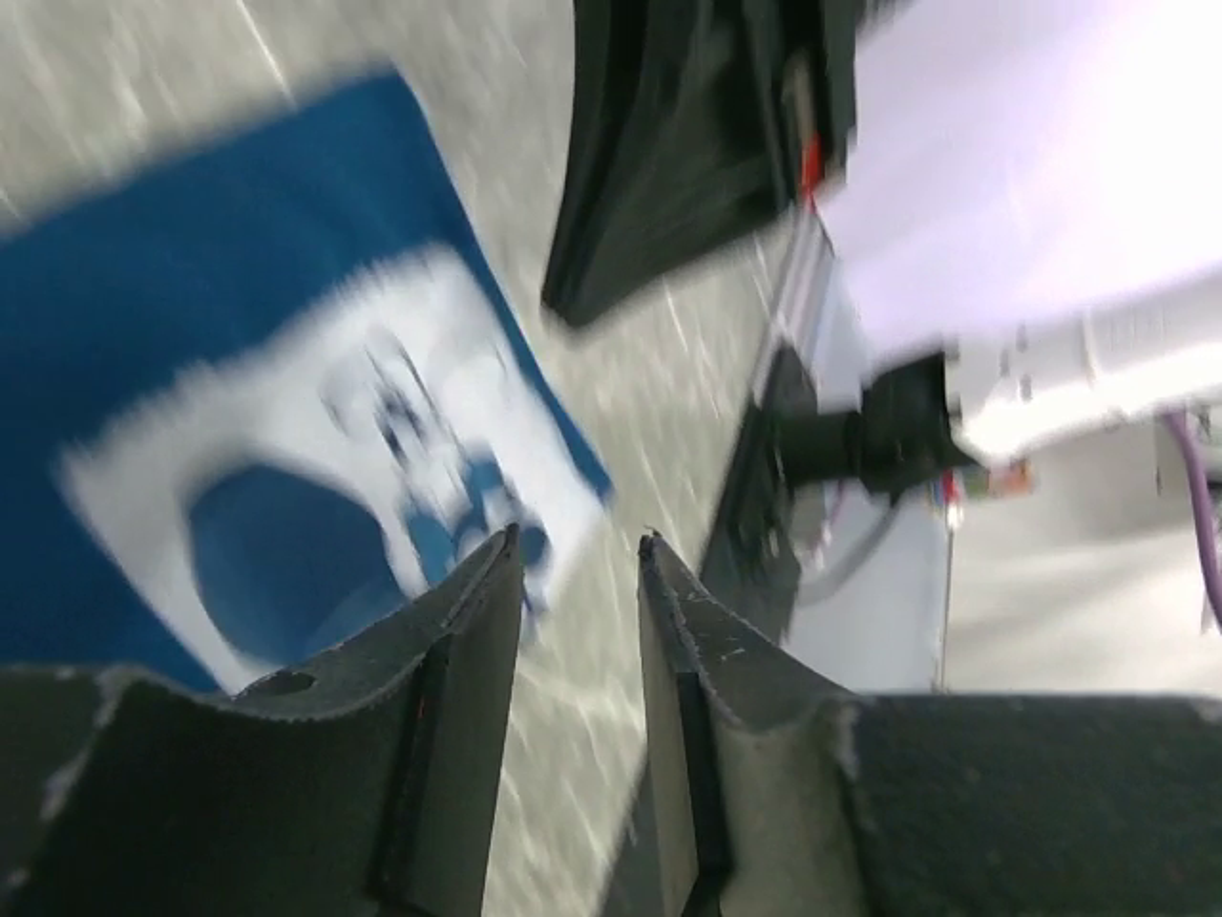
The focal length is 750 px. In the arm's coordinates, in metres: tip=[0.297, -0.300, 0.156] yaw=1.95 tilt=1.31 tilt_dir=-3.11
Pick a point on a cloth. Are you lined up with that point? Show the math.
Cloth: pixel (277, 396)
Going straight down, the gripper lands at: (281, 582)
Offset right in the image ≈ -0.007 m
Offset up in the image ≈ 0.056 m
Image right, in the arm's axes = (cos(yaw), sin(yaw)) = (cos(1.95), sin(1.95)) = (-0.370, 0.929)
Image up, in the arm's axes = (-sin(yaw), cos(yaw)) = (-0.929, -0.370)
Move = offset right × image right + offset up × image up = -0.007 × (-0.370, 0.929) + 0.056 × (-0.929, -0.370) = (-0.049, -0.027) m
Target = tip + move = (0.297, -0.300) + (-0.049, -0.027) = (0.248, -0.327) m
Distance to move = √((-0.049)² + (-0.027)²) = 0.056 m
Lined up (within 0.02 m)? 0.056 ≥ 0.02, so no
